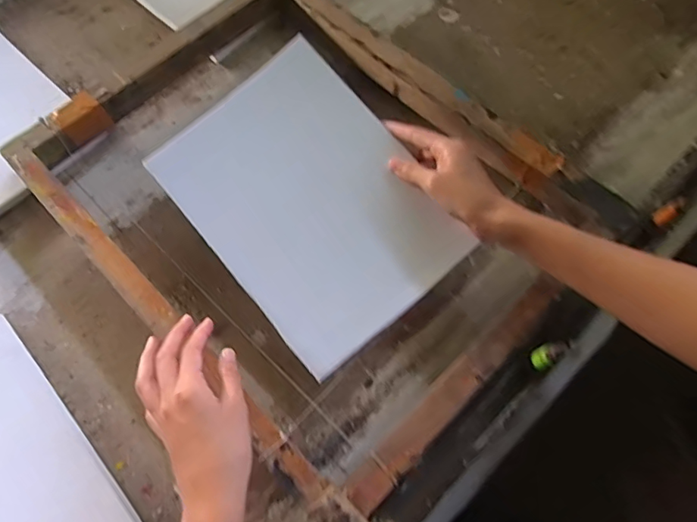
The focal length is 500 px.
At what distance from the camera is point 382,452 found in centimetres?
40.0

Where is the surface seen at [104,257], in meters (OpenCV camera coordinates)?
(-0.230, -0.003, 0.450)

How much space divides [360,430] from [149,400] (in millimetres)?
187

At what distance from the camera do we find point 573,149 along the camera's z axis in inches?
22.59

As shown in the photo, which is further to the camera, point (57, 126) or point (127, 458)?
point (57, 126)

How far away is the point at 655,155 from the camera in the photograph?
1.906 feet

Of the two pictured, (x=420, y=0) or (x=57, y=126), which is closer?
(x=57, y=126)

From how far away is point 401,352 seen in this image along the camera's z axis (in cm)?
48.2

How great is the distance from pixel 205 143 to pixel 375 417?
304mm

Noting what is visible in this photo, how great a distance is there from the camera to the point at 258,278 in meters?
0.46

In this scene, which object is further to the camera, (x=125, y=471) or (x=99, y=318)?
(x=99, y=318)

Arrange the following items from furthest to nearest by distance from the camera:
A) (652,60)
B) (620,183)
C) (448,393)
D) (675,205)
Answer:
(652,60)
(620,183)
(675,205)
(448,393)

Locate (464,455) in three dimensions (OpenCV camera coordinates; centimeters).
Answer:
(9.2, 15.7, 41.9)

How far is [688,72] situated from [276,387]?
59.9 cm

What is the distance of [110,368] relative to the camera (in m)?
0.46

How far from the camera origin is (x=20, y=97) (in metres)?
0.57

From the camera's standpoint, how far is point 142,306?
0.44 metres

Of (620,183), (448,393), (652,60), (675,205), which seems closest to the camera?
(448,393)

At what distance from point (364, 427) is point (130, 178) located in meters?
0.37

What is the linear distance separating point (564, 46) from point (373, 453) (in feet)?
1.74

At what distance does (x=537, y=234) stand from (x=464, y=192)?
67 millimetres

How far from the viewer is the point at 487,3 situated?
2.173 feet

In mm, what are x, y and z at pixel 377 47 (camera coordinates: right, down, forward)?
(31, -241, 568)
